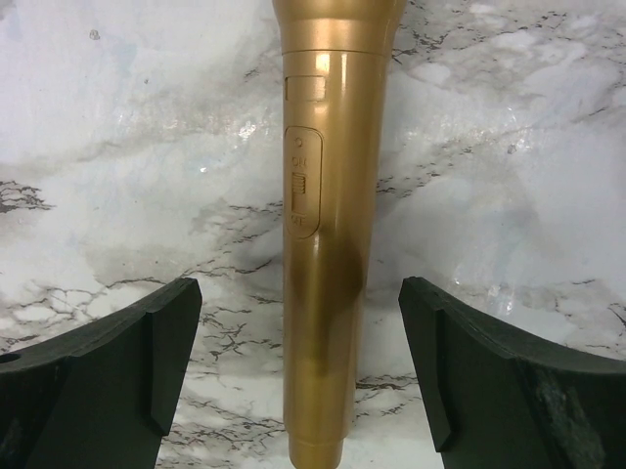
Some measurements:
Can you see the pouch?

no

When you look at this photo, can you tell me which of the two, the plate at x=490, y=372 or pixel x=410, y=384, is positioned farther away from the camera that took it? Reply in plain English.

I can't find the plate in this picture.

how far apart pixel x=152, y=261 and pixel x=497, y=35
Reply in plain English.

From pixel x=152, y=261 to pixel x=497, y=35 it is 17.3 centimetres.

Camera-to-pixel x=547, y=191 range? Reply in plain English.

The camera sees pixel x=547, y=191 at a depth of 15.0 centimetres.

